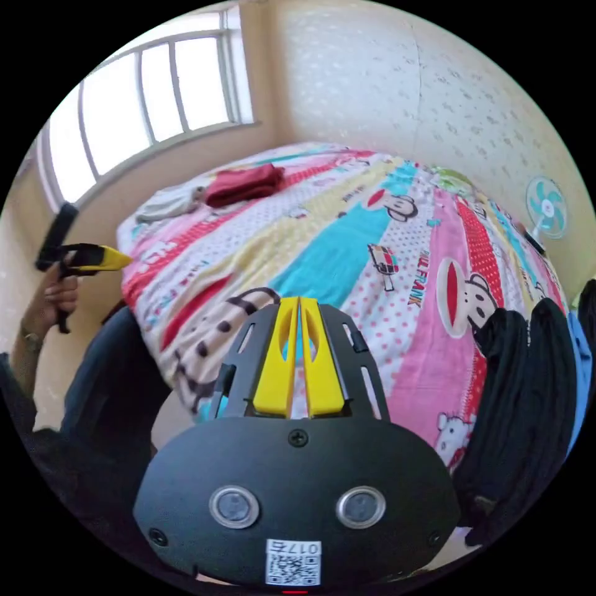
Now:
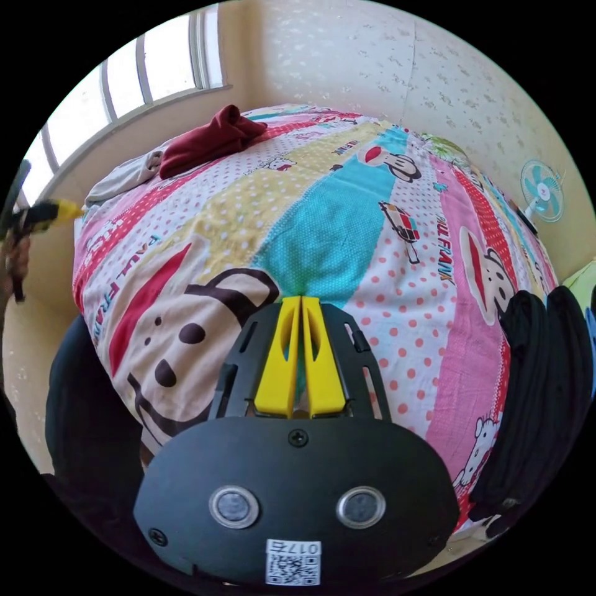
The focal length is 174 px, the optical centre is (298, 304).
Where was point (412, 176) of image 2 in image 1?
[408, 215]
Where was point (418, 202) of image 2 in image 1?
[406, 240]
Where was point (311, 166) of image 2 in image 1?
[321, 214]
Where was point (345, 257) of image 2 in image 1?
[333, 287]
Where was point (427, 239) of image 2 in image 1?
[405, 271]
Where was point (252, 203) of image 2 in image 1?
[275, 248]
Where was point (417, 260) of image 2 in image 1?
[392, 288]
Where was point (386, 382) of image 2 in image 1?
hidden
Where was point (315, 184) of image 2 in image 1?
[321, 232]
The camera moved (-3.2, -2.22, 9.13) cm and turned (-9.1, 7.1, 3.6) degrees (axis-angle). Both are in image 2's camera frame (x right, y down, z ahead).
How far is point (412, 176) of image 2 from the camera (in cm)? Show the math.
Match in image 1: (408, 215)
Lens distortion: too large to triangulate
Depth ≈ 30.7 cm
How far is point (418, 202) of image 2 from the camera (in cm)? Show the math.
Match in image 1: (406, 240)
Lens distortion: too large to triangulate
Depth ≈ 25.3 cm
